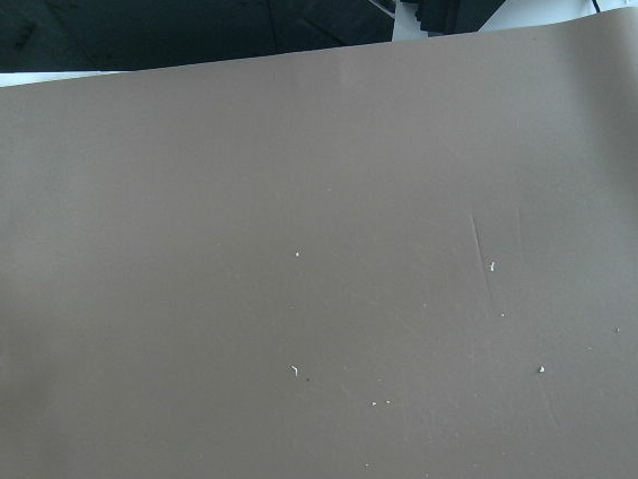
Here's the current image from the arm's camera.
Distance of pixel (86,120) relative to pixel (41,234), in centimeters? Leave out the unit.
10.3
Find the distance between pixel (86,120) and the camera. I need it in centimeters. Leave out the unit.
44.4
Estimate the true distance between pixel (325,159) and pixel (394,146). I need it in centimeters. Leave out the unit.
5.7
At what distance from the camera does pixel (534,336) appear, in centimeters? Leave out the unit.
38.0
Distance of pixel (534,336) relative to pixel (210,423), in centimeters? Leave out the unit.
24.2
Give me the depth of pixel (594,327). I need it in centimeters. Leave out the unit.
38.0
What's the depth of pixel (41,234) in this frame, in centimeters? Leave out the unit.
41.8
